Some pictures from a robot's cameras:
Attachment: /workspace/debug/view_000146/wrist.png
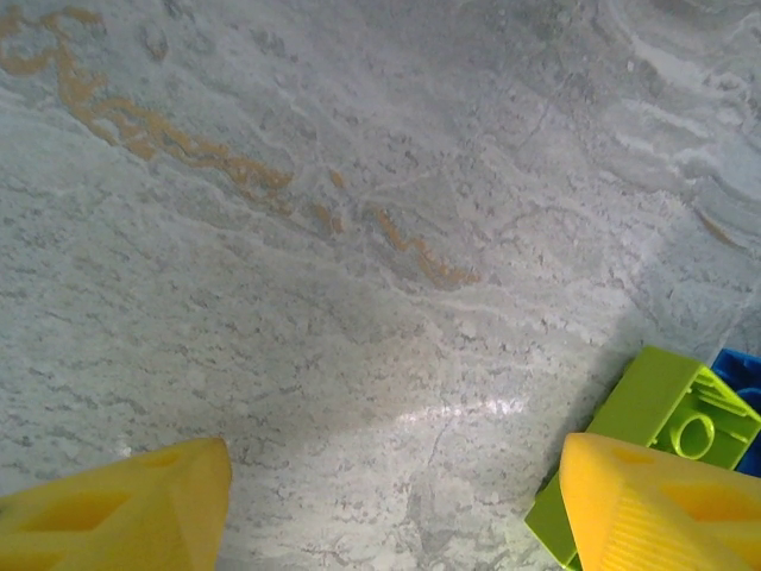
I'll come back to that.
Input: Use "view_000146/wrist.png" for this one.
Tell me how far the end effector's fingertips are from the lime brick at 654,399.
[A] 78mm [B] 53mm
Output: [A] 78mm
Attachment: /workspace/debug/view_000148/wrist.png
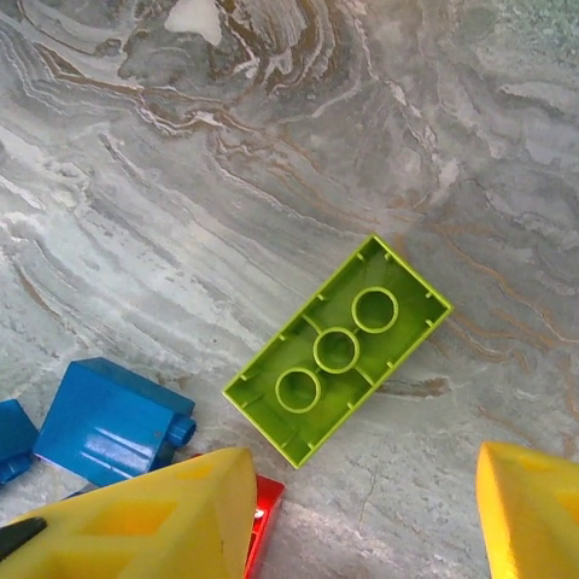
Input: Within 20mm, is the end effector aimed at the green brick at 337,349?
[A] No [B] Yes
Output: [B] Yes
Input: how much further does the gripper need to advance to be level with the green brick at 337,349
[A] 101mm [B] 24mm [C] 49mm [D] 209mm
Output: [C] 49mm
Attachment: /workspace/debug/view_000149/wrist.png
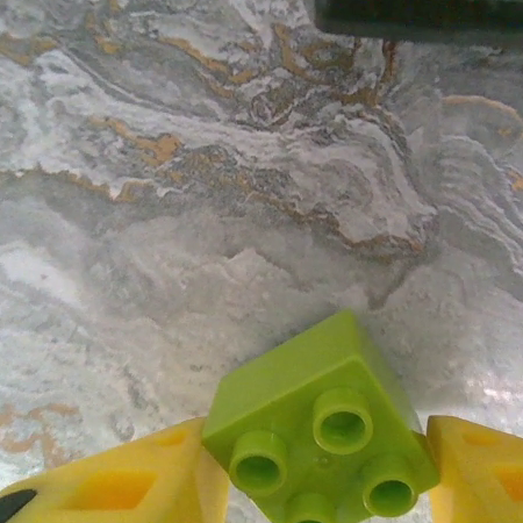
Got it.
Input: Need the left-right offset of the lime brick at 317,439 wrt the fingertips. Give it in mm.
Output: left 1mm
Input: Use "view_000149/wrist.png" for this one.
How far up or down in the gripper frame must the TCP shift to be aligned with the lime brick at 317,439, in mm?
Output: up 16mm
